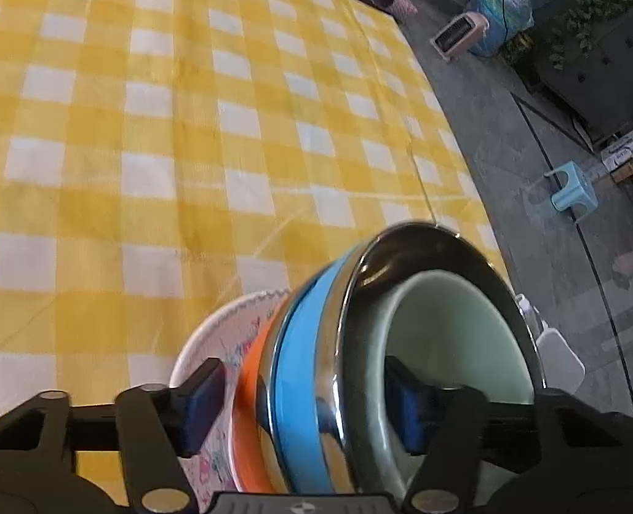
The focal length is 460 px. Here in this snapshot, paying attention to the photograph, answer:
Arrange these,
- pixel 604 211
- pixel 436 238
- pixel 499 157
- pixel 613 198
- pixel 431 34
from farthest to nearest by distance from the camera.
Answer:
pixel 613 198 → pixel 604 211 → pixel 431 34 → pixel 499 157 → pixel 436 238

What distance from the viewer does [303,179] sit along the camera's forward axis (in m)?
0.310

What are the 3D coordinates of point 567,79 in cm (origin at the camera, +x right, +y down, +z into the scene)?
(153.2, -107.4, 233.5)

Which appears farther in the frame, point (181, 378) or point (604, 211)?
point (604, 211)

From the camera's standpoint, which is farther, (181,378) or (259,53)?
(259,53)

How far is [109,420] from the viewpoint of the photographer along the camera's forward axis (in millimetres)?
88

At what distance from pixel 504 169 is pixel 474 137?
169 mm

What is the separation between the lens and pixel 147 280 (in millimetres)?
213

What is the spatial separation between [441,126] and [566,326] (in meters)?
1.212

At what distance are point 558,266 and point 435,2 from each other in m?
1.462

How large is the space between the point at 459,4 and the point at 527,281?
161.1cm

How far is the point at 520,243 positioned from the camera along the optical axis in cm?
140.2

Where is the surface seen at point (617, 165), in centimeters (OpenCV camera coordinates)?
(232.0, -70.3, 291.9)

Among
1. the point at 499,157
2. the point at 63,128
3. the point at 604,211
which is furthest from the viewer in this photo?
the point at 604,211

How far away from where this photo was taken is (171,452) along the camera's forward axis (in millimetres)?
73

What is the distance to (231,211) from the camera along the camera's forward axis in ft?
0.860

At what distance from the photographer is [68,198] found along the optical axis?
8.07 inches

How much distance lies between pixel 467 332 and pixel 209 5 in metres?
0.330

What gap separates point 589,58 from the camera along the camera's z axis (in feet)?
7.111

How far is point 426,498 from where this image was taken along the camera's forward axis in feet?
0.199

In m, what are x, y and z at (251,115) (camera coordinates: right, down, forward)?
(-0.045, -0.099, 0.308)

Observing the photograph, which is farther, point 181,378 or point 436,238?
point 181,378

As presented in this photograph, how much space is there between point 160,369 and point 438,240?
0.442 ft
